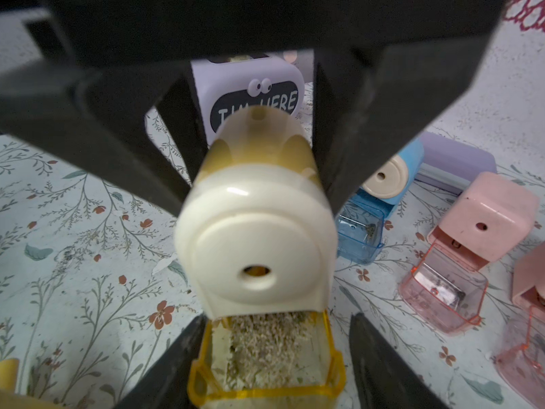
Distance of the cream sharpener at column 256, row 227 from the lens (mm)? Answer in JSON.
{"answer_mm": 54}
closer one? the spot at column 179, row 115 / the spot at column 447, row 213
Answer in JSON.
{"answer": "spot at column 179, row 115"}
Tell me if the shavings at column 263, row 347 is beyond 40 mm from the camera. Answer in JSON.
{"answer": true}
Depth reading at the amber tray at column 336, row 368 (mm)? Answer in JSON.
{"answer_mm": 73}
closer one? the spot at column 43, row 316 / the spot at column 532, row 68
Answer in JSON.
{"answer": "spot at column 43, row 316"}
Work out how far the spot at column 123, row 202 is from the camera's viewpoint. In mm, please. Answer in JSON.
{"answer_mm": 266}
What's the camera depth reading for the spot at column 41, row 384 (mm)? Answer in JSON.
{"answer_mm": 156}
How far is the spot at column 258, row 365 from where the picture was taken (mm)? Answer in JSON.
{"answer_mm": 81}
